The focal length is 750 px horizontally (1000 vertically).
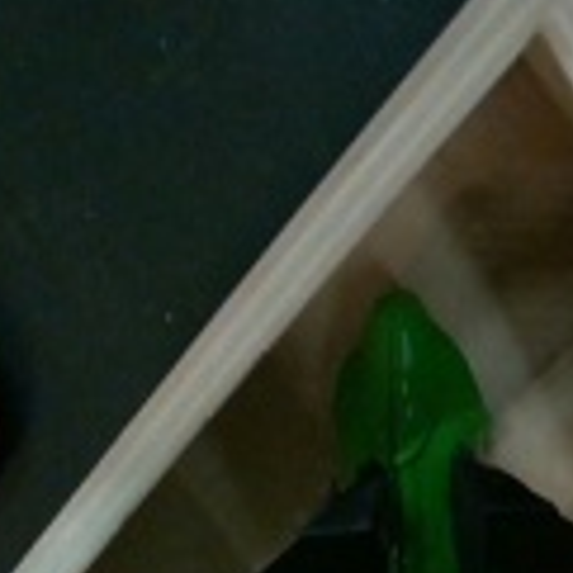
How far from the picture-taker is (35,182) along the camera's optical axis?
17.0cm

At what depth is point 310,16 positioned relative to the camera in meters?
0.155

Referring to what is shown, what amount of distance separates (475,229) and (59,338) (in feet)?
0.308

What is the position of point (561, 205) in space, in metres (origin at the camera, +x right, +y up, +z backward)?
(0.056, 0.013, -0.149)

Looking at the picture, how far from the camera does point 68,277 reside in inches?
6.76

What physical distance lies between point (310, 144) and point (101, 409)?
0.066 metres

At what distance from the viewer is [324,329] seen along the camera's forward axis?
0.535 ft

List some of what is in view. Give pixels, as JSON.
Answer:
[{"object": "green pea pod", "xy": [409, 518]}]

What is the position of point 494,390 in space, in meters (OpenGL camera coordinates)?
(0.046, -0.017, -0.160)

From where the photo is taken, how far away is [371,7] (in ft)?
0.502

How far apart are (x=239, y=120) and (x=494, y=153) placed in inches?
2.08

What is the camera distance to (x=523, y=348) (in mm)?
157

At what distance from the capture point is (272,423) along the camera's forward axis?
16.9 cm

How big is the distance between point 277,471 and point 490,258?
2.36 inches

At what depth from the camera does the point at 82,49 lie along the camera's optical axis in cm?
16.4
